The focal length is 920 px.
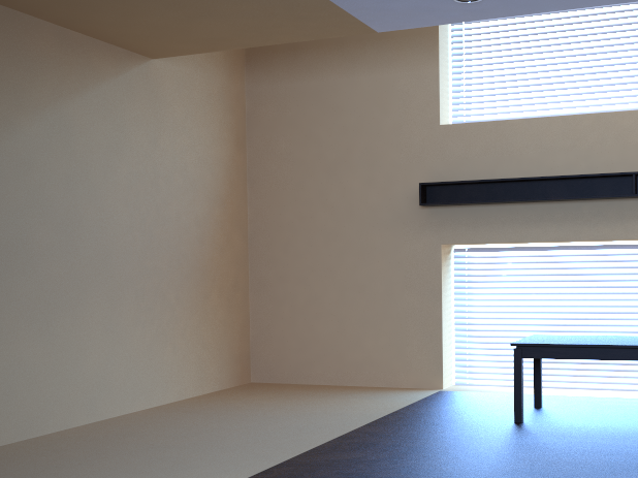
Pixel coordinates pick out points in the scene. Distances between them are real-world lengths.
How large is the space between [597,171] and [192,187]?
3.71m

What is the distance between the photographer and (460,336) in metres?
9.00

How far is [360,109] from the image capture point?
9.13 m

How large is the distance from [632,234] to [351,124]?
291 centimetres

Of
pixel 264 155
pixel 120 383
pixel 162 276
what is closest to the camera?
pixel 120 383

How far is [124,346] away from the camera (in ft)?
24.9

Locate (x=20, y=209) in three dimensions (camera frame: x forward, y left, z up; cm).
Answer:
(657, 211, 21)

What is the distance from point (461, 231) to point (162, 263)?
2805mm

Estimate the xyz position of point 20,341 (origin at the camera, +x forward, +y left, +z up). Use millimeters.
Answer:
(6504, 2107, -724)

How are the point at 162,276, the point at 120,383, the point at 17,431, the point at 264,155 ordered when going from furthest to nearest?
1. the point at 264,155
2. the point at 162,276
3. the point at 120,383
4. the point at 17,431

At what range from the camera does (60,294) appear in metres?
6.91

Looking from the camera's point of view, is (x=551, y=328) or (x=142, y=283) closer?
(x=142, y=283)

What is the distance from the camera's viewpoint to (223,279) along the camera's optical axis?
9114 millimetres

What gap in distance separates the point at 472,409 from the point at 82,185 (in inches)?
142

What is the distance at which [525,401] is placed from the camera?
309 inches

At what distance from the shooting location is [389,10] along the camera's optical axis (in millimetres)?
6686

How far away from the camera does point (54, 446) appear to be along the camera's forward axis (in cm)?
622

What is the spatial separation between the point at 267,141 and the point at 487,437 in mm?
4420

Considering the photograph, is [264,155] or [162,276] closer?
[162,276]

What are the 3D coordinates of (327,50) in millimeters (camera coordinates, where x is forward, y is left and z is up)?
(9295, -92, 1880)

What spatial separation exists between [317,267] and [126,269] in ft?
7.42

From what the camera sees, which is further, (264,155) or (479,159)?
(264,155)

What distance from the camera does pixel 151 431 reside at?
6745 mm
